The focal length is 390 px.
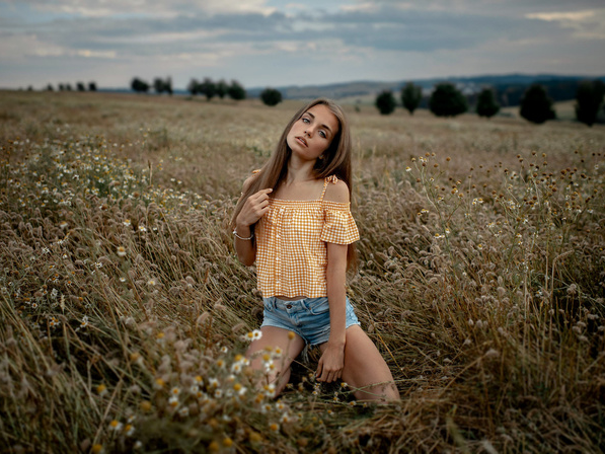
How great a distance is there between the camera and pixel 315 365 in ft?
9.51

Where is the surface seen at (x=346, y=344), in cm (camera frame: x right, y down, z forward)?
(29, 77, 253)

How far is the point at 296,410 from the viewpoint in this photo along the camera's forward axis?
226 centimetres

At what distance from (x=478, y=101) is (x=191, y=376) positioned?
211ft

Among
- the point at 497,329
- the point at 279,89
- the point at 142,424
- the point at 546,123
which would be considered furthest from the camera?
the point at 546,123

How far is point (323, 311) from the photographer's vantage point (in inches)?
104

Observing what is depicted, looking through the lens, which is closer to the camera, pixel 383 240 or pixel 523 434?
pixel 523 434

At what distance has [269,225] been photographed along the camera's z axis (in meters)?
2.73

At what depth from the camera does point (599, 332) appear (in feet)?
8.42

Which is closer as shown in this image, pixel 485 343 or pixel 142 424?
pixel 142 424

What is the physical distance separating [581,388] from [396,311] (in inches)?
56.2

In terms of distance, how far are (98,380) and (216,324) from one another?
86cm

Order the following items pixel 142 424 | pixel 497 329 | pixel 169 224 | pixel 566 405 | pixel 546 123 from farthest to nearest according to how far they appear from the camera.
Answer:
pixel 546 123
pixel 169 224
pixel 497 329
pixel 566 405
pixel 142 424

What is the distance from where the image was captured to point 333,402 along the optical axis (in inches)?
94.7

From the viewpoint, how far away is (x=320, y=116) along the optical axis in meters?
2.58

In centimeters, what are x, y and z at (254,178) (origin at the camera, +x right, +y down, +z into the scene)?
(-35, -36, 287)

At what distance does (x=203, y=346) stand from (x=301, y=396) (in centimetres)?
64

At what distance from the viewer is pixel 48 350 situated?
2131 mm

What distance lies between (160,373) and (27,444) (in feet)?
1.89

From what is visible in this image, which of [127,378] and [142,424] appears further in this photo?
[127,378]

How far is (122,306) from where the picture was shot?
8.24 feet

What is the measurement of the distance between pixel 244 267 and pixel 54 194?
213 cm

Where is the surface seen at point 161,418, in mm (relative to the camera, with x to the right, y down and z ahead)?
(-606, 823, 1689)
